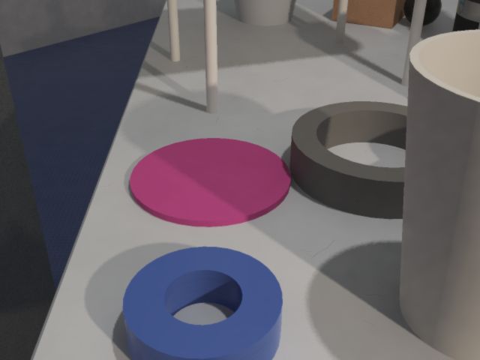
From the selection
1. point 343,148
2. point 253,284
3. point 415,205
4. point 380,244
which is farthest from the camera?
point 343,148

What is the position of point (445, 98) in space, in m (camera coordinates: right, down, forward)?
(0.064, -0.025, 0.173)

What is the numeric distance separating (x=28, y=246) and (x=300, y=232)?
37.76 inches

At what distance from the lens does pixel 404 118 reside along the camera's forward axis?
0.366m

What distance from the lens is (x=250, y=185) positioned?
12.94 inches

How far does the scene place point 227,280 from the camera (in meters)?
0.240

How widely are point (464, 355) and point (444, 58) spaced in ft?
0.385

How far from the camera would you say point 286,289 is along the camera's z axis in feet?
0.849

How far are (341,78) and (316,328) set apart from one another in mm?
297

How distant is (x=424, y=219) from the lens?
203mm

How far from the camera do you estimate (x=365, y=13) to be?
2.031 feet

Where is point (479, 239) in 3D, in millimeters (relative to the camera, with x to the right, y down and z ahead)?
(80, 20, 187)

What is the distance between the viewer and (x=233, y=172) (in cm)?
34.2

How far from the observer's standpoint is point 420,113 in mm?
188

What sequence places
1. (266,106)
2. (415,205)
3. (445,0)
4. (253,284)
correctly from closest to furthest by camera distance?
(415,205)
(253,284)
(266,106)
(445,0)

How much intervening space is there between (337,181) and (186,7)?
45.7cm

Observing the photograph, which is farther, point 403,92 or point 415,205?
point 403,92

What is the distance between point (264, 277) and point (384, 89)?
0.279 meters

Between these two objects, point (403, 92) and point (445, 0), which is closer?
point (403, 92)

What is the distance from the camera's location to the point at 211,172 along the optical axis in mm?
342

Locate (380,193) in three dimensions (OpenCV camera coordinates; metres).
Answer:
(0.075, 0.007, 0.299)

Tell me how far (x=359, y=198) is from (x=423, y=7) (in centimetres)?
21.2

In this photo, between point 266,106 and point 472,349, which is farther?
point 266,106
